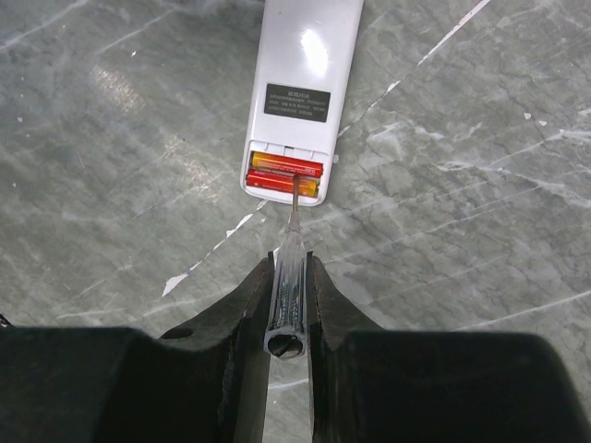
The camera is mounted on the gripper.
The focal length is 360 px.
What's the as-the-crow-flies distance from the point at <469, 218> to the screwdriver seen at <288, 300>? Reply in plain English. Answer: Somewhere around 16.1 cm.
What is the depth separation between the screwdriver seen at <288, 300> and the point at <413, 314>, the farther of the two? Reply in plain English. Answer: 12.4 cm more distance.
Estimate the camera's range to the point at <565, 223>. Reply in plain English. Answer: It's roughly 23.2 cm from the lens.
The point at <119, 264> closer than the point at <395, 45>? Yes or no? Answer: no
